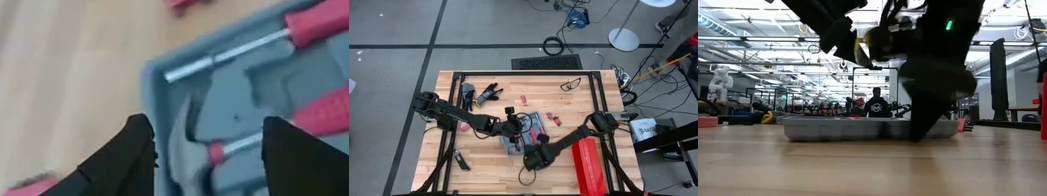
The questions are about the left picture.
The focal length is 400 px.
lens-to-red-handled screwdriver located at (321, 22) distance: 22.2 centimeters.
lens-to-hammer located at (194, 165) distance: 22.9 centimeters.
lens-to-point (334, 159) distance: 7.9 centimeters.
